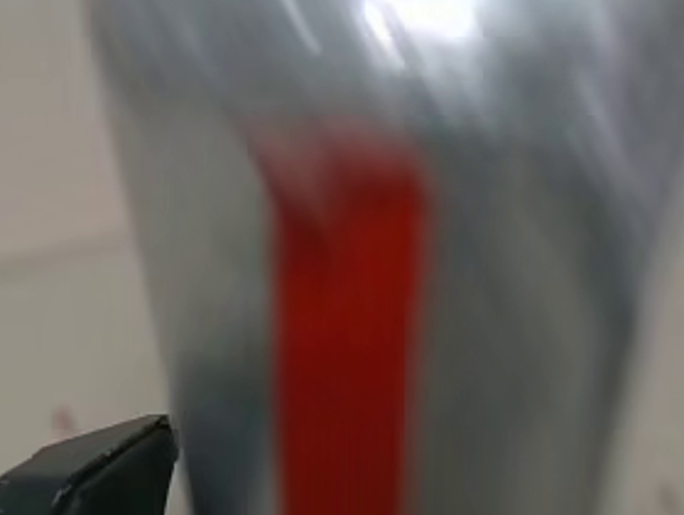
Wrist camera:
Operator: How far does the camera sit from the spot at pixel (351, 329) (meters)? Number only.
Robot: 0.068
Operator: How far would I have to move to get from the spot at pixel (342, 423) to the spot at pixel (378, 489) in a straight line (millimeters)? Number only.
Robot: 7
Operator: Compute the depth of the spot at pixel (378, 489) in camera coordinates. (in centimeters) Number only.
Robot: 7.5
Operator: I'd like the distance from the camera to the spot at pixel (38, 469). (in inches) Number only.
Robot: 3.1
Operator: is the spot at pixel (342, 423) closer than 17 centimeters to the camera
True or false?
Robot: True
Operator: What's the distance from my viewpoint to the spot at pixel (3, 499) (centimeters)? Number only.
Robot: 7.3
